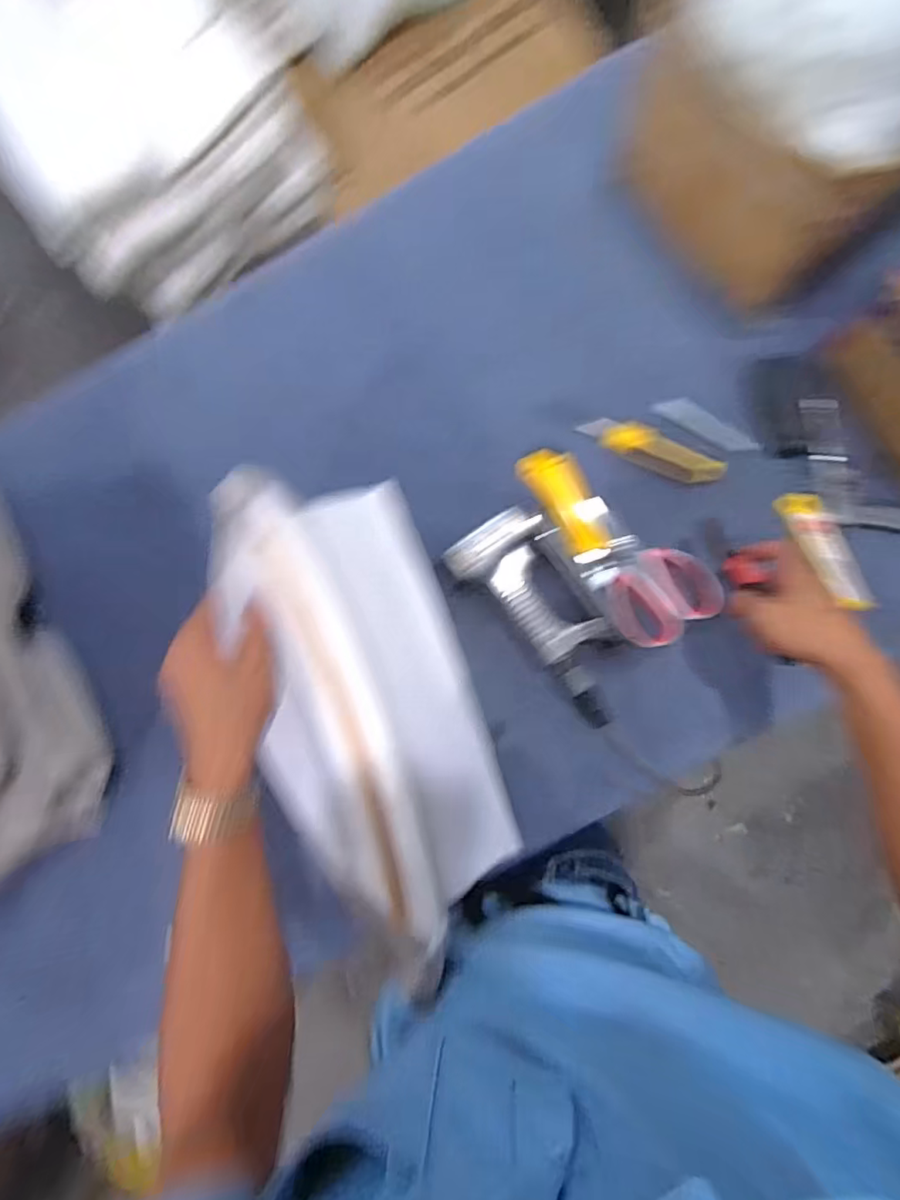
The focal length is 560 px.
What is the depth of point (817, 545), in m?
0.589
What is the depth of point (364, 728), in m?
0.436
